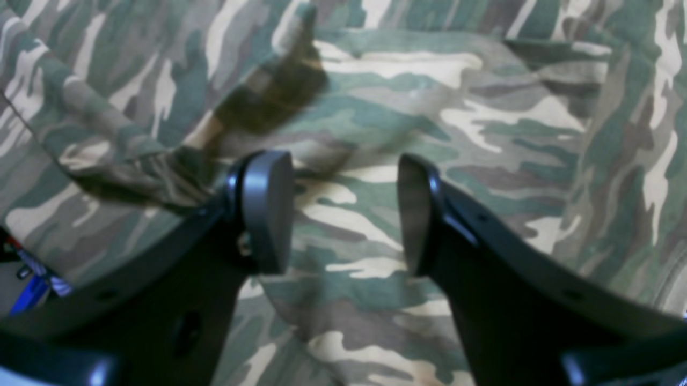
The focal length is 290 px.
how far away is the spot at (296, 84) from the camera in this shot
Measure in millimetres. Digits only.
157

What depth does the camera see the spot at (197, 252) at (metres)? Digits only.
0.071

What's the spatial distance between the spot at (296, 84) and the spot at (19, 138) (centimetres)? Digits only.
16.1

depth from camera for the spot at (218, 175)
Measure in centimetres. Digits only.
14.1

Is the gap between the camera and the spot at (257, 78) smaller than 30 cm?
Yes

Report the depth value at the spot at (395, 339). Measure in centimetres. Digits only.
15.3

